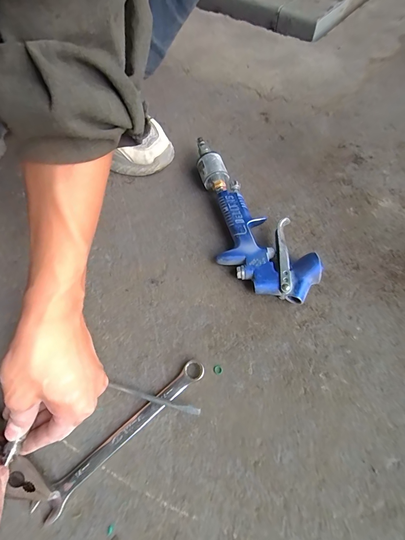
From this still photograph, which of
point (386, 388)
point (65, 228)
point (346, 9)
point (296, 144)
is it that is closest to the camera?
point (65, 228)

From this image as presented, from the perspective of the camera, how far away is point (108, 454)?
261 millimetres

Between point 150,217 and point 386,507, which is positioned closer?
point 386,507

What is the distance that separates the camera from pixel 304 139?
48.1 cm

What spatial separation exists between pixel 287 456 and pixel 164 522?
0.390 feet

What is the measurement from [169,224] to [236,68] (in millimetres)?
420

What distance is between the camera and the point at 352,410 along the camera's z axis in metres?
0.281

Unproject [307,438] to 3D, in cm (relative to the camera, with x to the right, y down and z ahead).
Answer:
(9.9, 15.8, 27.0)

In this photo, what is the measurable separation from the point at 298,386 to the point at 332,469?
0.072 meters

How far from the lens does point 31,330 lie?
20.6 centimetres

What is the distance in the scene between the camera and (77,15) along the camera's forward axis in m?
0.163

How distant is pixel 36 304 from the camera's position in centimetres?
20.5

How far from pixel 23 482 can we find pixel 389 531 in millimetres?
306

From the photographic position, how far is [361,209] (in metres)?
0.403

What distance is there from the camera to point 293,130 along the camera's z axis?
1.587ft

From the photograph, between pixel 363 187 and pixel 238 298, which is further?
pixel 363 187

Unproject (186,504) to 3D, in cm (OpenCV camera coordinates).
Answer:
(-1.4, 20.2, 24.7)

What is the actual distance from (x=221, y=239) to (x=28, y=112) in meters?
0.258

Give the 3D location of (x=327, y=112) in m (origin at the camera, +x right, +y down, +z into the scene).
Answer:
(0.224, -0.282, 0.515)

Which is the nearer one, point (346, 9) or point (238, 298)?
point (238, 298)

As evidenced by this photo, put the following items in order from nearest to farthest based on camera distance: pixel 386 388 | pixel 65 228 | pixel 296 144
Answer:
pixel 65 228 < pixel 386 388 < pixel 296 144

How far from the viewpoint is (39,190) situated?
0.203 m

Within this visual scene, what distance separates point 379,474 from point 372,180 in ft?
1.212
